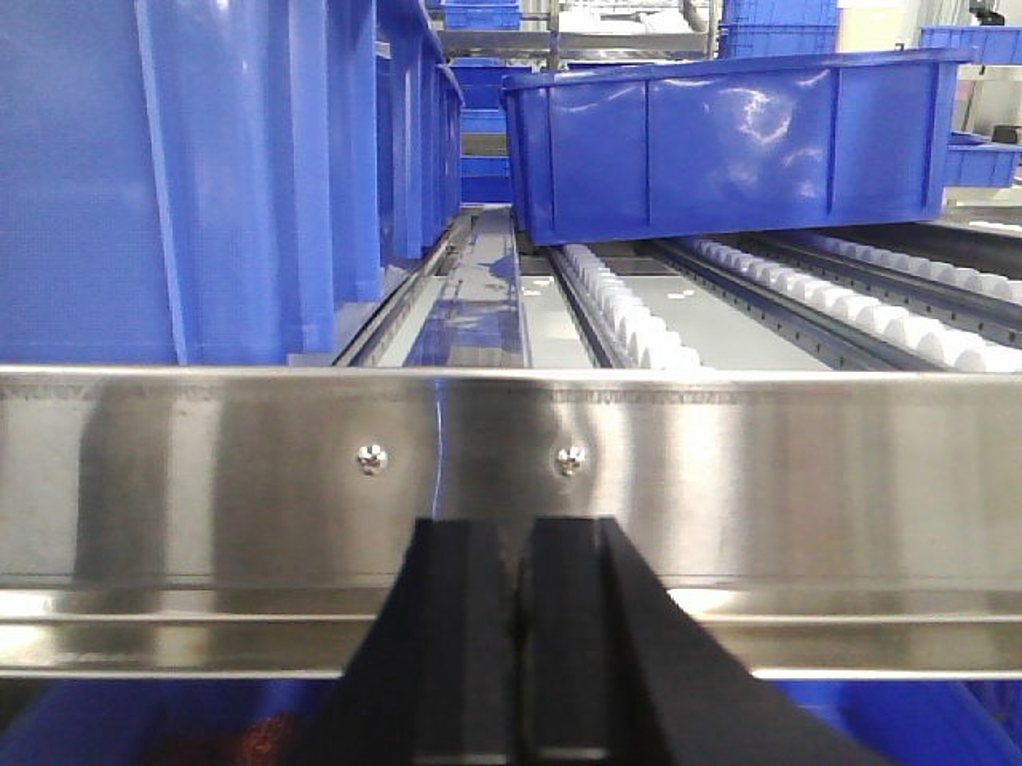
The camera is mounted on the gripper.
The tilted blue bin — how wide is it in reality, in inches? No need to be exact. 7
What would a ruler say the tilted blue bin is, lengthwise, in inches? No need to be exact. 17
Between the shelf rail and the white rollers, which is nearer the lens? shelf rail
